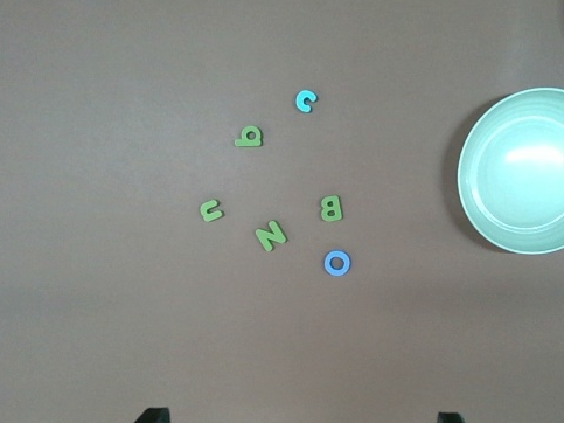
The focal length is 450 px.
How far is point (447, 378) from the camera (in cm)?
62.0
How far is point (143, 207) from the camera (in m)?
0.57
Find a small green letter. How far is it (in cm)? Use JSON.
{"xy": [276, 235], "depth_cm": 58.0}
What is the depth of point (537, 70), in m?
0.55
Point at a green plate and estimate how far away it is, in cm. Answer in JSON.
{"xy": [541, 153], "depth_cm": 55.9}
